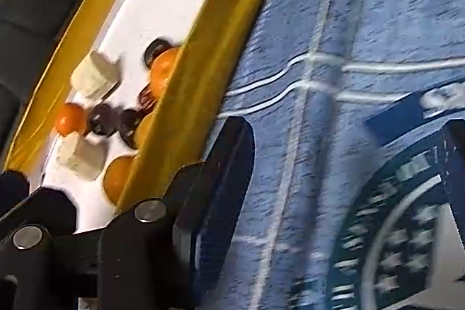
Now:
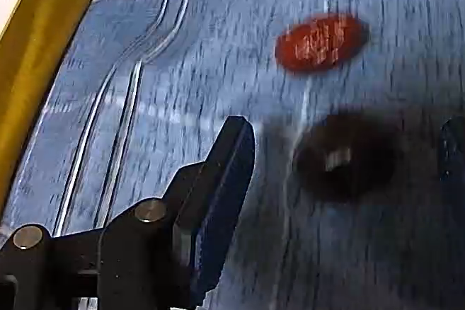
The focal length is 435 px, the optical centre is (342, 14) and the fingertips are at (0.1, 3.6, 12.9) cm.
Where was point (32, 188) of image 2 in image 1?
[270, 44]
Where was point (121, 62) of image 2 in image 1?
out of view
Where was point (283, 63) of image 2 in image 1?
out of view
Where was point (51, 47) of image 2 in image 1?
out of view
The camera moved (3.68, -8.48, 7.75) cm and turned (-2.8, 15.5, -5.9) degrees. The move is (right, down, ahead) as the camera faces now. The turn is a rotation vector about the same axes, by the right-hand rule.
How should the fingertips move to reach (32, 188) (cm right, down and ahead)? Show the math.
Match in image 1: (270, 44)
Lens distortion: too large to triangulate
Estimated depth ≈ 15.5 cm
Right of the camera ≈ -14.7 cm
Down from the camera ≈ 8.2 cm
From the fingertips = (right, down, depth) - fingertips = (-14.7, 8.2, 15.5) - (0.1, 3.6, 12.9) = (-14.8, 4.6, 2.6) cm
Between the fingers? no
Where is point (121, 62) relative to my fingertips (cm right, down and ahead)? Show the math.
Match in image 1: out of view, so can't triangulate
Estimated depth ≈ 18.1 cm
Right of the camera ≈ -10.2 cm
Down from the camera ≈ 2.2 cm
From the fingertips = (right, down, depth) - fingertips = (-10.2, 2.2, 18.1) - (0.1, 3.6, 12.9) = (-10.3, -1.4, 5.2) cm
Between the fingers? no
